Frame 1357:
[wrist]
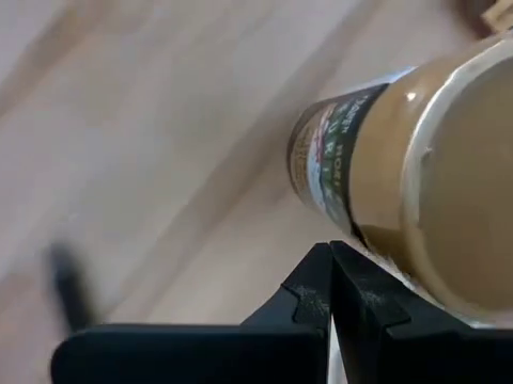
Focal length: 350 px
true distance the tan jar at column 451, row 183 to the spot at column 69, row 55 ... 0.153m
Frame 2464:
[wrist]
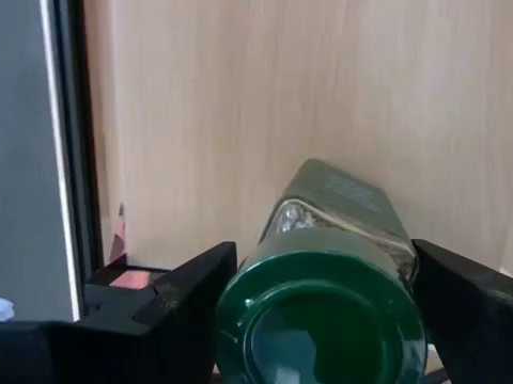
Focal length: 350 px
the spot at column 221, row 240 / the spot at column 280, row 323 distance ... 0.118m
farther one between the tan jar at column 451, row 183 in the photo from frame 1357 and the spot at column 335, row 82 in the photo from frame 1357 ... The spot at column 335, row 82 in the photo from frame 1357
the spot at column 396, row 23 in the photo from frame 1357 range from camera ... 0.163m
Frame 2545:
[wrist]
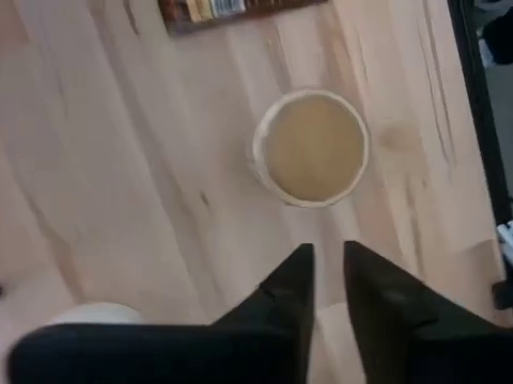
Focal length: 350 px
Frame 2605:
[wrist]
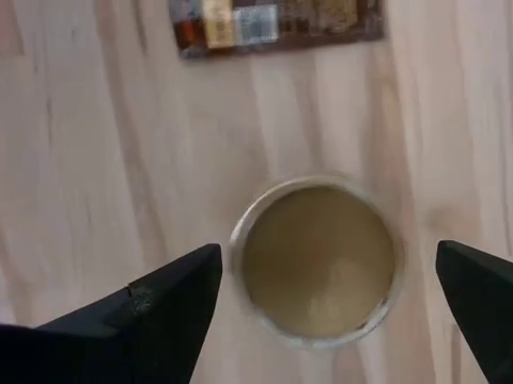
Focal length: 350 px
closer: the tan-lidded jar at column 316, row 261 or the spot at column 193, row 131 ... The tan-lidded jar at column 316, row 261
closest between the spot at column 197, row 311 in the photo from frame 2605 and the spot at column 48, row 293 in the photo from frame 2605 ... The spot at column 197, row 311 in the photo from frame 2605
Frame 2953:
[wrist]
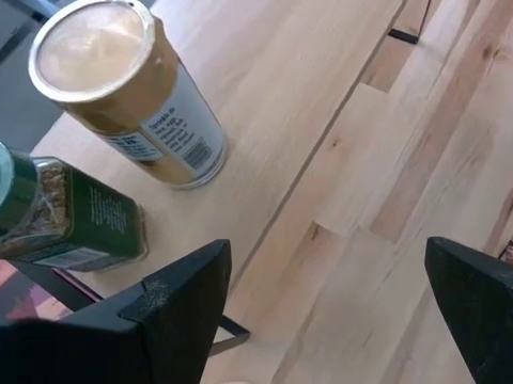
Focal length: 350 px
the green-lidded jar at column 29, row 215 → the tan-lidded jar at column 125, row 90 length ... 0.068m
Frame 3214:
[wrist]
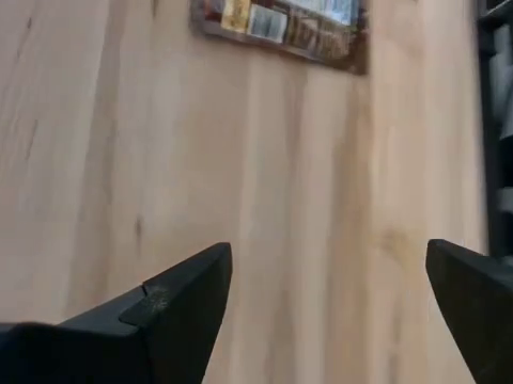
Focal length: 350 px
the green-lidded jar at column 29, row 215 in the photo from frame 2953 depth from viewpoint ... 0.157m
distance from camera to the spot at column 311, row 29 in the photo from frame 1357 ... 0.160m
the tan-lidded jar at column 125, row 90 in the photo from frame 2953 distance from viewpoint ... 0.149m
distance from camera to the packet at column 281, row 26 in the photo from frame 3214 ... 0.230m
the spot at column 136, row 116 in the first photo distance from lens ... 0.158m
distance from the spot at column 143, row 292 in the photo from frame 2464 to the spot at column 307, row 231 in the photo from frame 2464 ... 0.038m
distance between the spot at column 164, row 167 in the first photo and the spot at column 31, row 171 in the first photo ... 0.054m
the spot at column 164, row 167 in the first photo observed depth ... 0.163m
